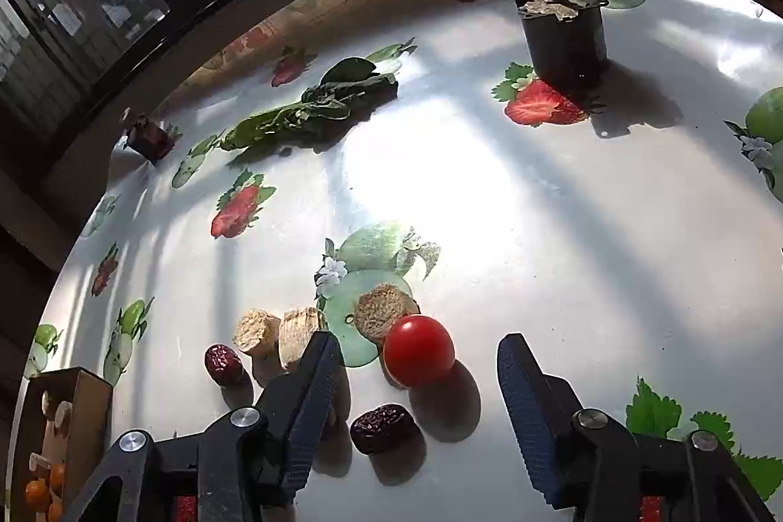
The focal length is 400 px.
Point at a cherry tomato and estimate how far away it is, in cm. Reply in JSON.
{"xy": [419, 350], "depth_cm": 15.0}
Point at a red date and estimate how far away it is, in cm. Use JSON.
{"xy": [384, 430], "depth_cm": 14.8}
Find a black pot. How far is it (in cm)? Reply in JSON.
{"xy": [565, 34], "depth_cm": 21.6}
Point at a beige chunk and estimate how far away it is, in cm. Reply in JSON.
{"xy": [300, 324], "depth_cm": 18.4}
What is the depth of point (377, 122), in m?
0.31
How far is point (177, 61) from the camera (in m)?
1.05
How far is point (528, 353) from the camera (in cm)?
10.4
